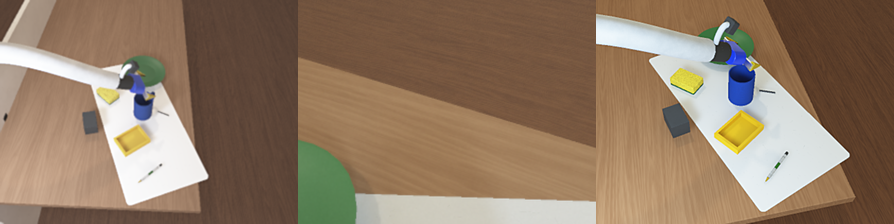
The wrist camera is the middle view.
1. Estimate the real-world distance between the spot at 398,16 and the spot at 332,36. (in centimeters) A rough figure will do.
about 32 cm
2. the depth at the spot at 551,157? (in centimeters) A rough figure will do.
about 33 cm
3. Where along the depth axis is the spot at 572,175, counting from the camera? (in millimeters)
about 316 mm
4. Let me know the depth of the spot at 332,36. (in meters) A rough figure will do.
about 1.77 m
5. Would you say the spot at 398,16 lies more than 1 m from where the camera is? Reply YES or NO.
YES
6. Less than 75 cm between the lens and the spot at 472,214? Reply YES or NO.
YES
